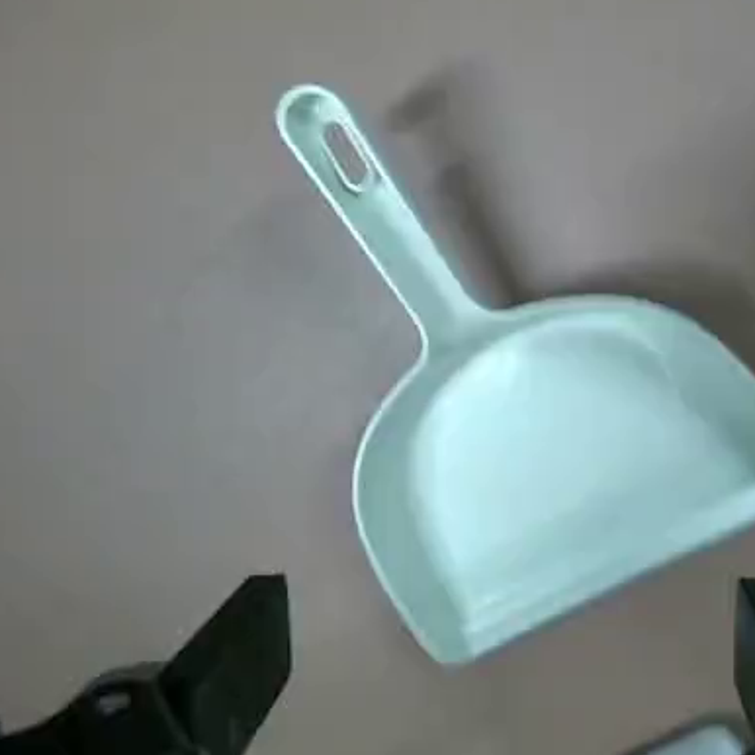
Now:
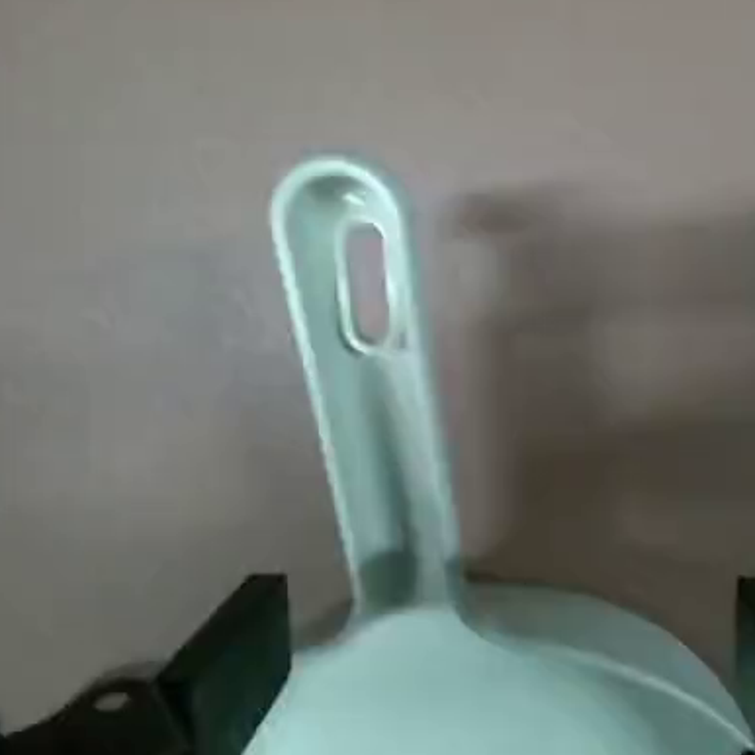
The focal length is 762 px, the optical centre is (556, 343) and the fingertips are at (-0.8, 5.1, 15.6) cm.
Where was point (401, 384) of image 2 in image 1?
[389, 202]
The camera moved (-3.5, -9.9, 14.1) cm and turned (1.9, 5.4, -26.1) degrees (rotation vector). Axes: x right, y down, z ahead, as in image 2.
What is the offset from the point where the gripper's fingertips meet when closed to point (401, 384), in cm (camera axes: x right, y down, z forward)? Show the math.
In image 1: (389, 202)
Lens distortion: small
With the camera's turn undone = (389, 202) rotated by (-1.9, -5.4, 26.1) degrees = (391, 149)
Shift in y = 149 − 384 = -235 px
Pixels from centre = 149 − 343 = -194 px
Depth = (focal length × move down − pixels from centre × move ahead) ÷ shift = (762 × (-9.9) − (-194) × 14.1) ÷ (-235) = (-7543.8 − (-2735.4)) ÷ (-235) = -4808.4 ÷ (-235) = 20.5 cm
Right of the camera = (x − centre x) × depth ÷ focal length = (401 − 556) × 20.5 ÷ 762 = -4.2 cm
Down from the camera = (y − centre y) × depth ÷ focal length = (384 − 343) × 20.5 ÷ 762 = 1.1 cm
Offset = (right, down, depth) − fingertips = (-4.2, 1.1, 20.5) − (-0.8, 5.1, 15.6) = (-3.4, -4.0, 4.9) cm
Between the fingers? no
